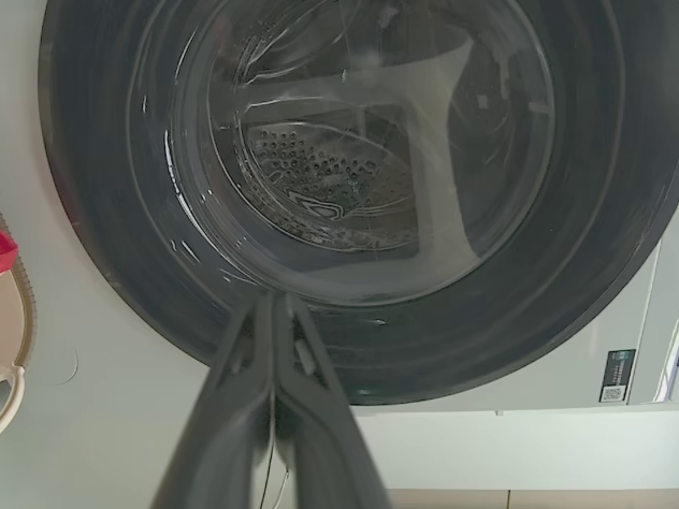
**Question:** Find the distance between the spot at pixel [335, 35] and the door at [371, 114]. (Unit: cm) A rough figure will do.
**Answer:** 7 centimetres

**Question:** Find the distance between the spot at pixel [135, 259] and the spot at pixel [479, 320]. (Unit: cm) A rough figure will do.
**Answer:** 29 centimetres

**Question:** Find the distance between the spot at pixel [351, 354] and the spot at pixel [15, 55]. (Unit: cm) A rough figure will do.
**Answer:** 36 centimetres

